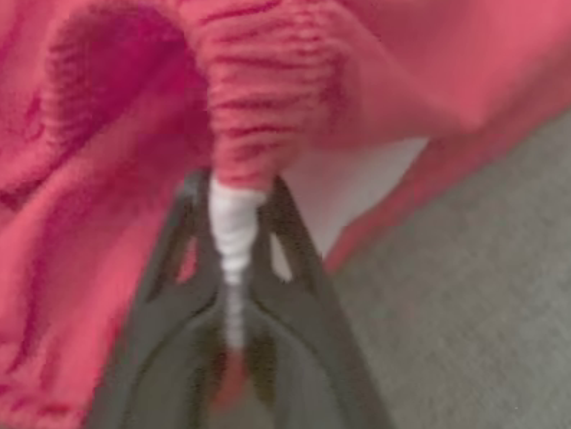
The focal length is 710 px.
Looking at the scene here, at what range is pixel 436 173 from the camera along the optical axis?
0.495 ft

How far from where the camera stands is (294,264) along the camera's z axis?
86 millimetres

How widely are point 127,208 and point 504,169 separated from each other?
8.5 cm

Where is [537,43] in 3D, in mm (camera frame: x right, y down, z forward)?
(52, -35, 146)

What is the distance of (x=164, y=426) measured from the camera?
0.068 meters

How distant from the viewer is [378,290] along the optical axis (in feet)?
0.462

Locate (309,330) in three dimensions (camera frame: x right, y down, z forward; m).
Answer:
(0.002, 0.012, 0.077)

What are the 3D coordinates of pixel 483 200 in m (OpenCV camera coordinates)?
(0.042, -0.003, 0.155)

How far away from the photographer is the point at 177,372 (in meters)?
0.073

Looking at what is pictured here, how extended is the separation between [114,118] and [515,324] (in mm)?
86

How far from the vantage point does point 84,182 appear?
0.126m

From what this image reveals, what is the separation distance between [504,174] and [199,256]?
97mm

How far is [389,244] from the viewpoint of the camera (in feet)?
0.480

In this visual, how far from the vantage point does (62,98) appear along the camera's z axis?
0.115 meters

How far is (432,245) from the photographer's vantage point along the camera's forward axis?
0.148 m
